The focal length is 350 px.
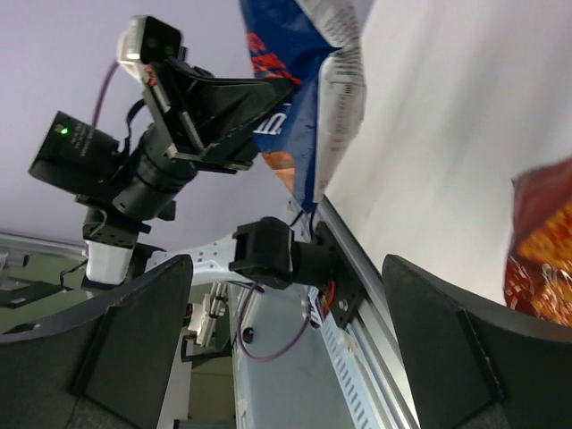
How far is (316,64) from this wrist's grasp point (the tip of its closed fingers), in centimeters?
12.9

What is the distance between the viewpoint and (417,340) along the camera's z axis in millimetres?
111

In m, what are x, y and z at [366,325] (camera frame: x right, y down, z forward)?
(0.094, 0.130, 0.423)

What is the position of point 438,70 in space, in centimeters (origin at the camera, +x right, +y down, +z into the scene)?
(17.2, -17.1, 40.0)

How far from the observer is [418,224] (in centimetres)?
37.5

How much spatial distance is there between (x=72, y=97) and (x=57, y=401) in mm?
729

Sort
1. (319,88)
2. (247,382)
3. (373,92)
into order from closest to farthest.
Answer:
(319,88), (373,92), (247,382)

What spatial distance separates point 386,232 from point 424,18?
28.5 centimetres

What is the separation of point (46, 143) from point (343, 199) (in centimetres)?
39.9

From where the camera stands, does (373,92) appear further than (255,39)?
Yes

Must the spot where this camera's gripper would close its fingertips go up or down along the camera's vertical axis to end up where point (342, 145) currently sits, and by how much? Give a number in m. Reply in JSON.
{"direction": "up", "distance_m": 0.064}

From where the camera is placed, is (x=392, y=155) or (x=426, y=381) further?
(x=392, y=155)

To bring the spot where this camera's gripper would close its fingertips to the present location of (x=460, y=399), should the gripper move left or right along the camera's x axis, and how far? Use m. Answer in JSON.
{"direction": "right", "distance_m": 0.043}

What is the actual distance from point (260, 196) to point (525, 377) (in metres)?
0.75

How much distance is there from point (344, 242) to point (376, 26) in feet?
1.21

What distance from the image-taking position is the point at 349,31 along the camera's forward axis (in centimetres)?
19.7

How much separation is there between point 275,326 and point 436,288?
26.02 inches

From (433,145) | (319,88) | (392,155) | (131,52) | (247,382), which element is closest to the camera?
(319,88)

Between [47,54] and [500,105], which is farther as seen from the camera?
[47,54]

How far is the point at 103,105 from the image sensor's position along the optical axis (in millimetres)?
664

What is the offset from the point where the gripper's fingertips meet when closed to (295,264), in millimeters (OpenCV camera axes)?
(10, 46, 340)

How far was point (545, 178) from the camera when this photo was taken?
0.23m

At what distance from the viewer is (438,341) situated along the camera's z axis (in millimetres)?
96

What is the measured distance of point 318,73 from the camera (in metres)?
0.20

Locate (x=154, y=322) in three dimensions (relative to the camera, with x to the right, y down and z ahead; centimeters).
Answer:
(-4.3, 3.3, 10.9)

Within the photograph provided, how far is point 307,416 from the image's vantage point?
51.3 cm

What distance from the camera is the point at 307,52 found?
0.21 metres
